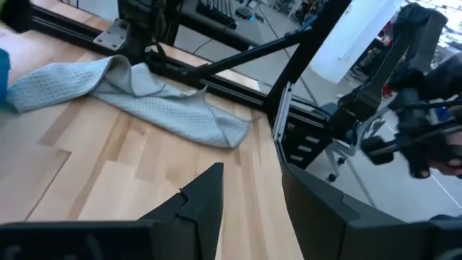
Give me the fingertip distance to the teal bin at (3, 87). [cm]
about 38.0 cm
